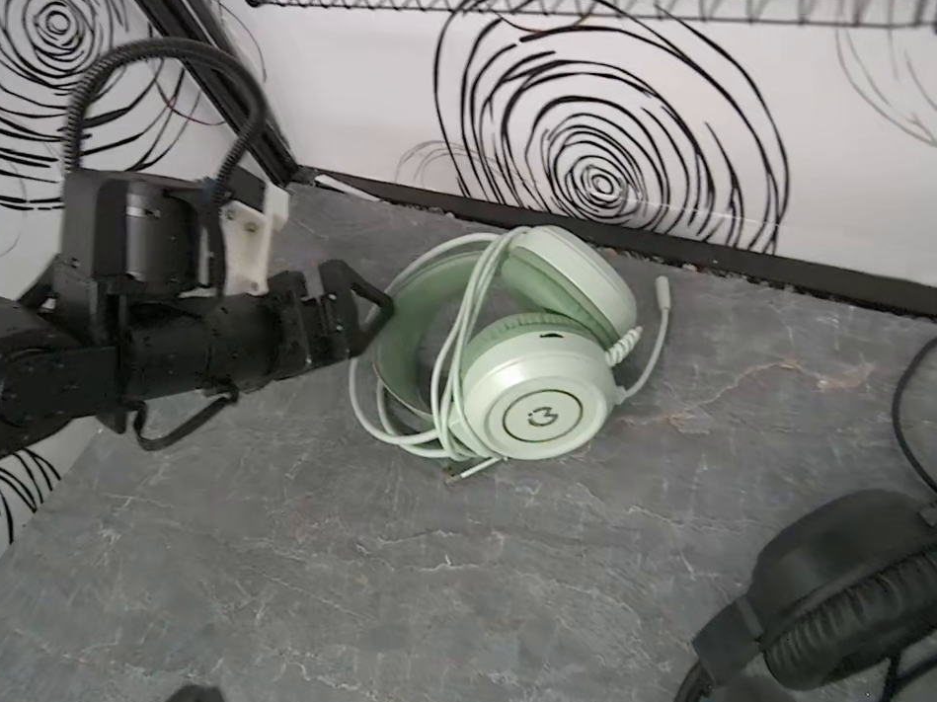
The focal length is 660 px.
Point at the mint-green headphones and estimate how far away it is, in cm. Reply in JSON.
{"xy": [517, 397], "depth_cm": 40.5}
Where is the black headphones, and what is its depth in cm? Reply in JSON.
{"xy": [873, 570], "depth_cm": 27.8}
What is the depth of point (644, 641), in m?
0.384
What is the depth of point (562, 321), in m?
0.411
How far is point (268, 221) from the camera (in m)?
0.476
